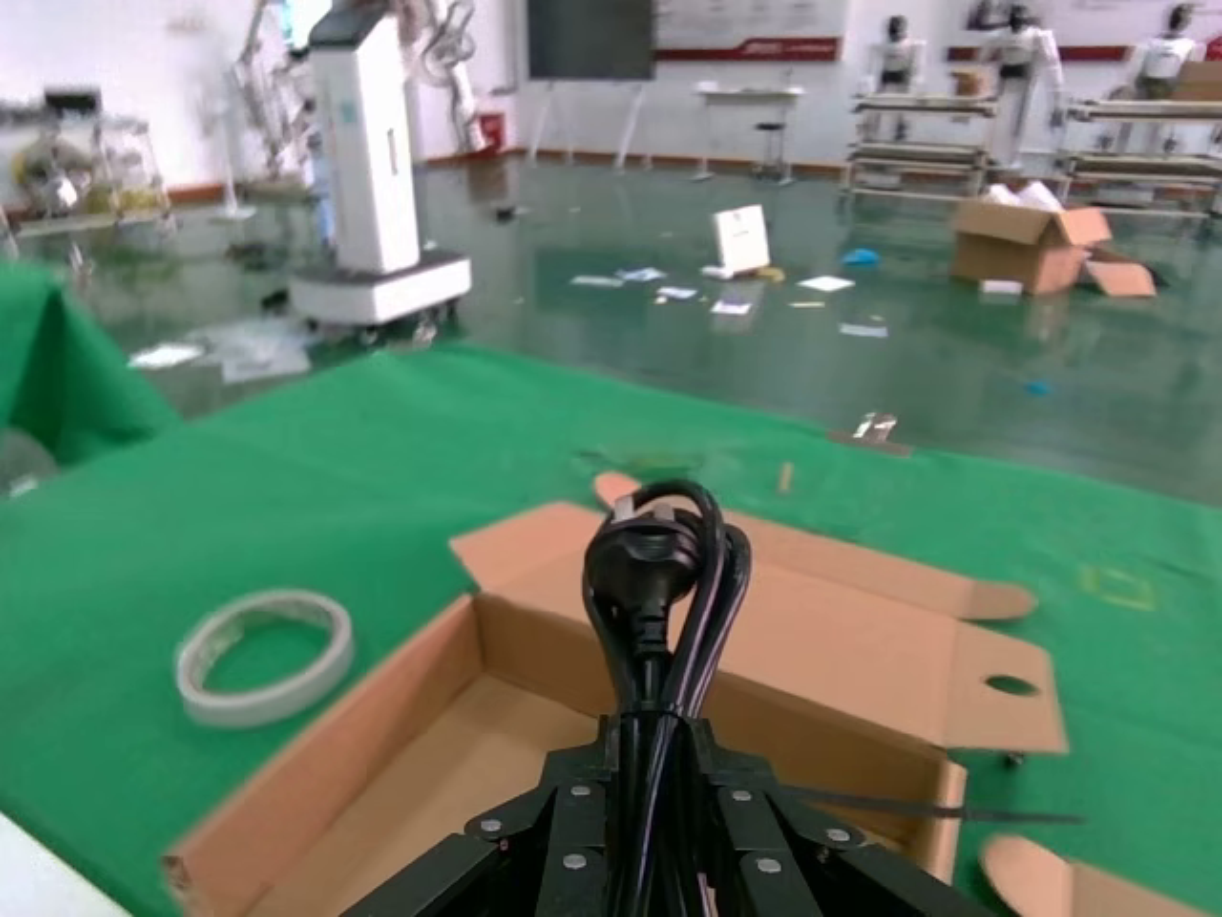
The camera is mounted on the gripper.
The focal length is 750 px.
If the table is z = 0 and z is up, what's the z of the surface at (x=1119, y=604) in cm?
The surface at (x=1119, y=604) is 0.0 cm above the table.
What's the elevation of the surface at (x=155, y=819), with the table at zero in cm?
The surface at (x=155, y=819) is 0.0 cm above the table.
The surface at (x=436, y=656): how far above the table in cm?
Measured up from the table, the surface at (x=436, y=656) is at 3.2 cm.
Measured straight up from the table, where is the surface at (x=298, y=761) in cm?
Relative to the table, the height of the surface at (x=298, y=761) is 4.0 cm.
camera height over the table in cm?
The camera is 28.8 cm above the table.
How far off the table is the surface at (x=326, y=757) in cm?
Measured up from the table, the surface at (x=326, y=757) is at 3.1 cm.
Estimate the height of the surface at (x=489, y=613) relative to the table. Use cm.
The surface at (x=489, y=613) is 3.8 cm above the table.
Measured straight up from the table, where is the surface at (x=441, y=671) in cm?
The surface at (x=441, y=671) is 2.3 cm above the table.
